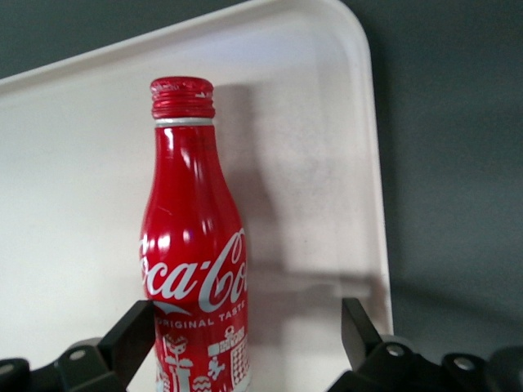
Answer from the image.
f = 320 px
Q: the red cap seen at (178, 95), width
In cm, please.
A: 2
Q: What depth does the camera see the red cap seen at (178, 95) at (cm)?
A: 14
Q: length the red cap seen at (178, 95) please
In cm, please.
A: 3
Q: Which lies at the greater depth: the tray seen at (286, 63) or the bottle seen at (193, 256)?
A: tray
